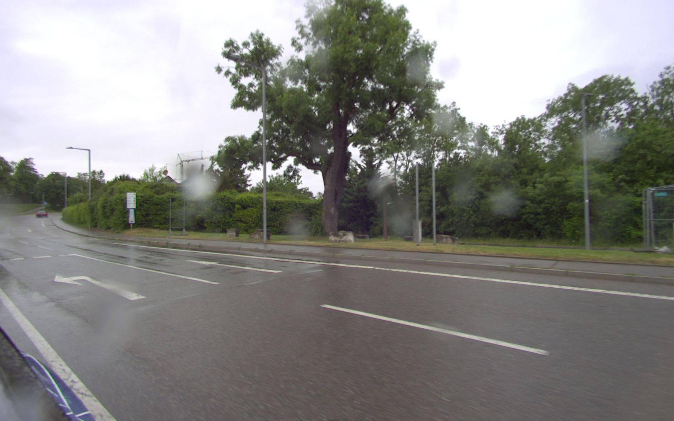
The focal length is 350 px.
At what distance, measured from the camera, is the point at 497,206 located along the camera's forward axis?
23.8 metres

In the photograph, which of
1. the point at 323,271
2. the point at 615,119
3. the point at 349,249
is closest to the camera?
the point at 349,249

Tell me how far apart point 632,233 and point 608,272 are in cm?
1457

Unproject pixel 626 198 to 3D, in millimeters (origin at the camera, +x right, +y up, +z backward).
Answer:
(14793, 516, -17569)

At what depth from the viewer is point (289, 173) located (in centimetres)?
2148

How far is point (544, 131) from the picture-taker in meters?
41.0

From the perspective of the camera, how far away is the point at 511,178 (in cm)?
2658

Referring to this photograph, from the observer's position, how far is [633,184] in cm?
1882

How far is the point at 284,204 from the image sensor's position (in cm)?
3373

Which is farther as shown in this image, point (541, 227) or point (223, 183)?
point (223, 183)

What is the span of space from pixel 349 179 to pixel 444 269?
1278cm

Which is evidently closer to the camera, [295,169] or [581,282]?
[581,282]

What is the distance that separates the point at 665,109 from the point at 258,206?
33.0 meters

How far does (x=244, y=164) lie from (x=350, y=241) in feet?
27.9

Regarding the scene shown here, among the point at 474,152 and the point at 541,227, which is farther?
the point at 474,152

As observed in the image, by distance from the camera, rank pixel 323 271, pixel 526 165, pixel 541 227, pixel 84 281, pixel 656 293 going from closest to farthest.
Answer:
pixel 656 293 < pixel 84 281 < pixel 323 271 < pixel 541 227 < pixel 526 165

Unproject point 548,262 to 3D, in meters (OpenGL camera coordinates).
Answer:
(5.35, -1.28, -8.66)

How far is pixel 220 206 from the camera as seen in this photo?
30697 mm

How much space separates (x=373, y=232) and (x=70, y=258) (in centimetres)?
3117

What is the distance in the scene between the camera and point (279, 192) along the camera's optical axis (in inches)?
1783

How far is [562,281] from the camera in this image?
6994 millimetres

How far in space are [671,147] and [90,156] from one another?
46778mm

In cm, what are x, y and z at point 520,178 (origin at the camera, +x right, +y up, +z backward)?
(1450, 233, -2694)
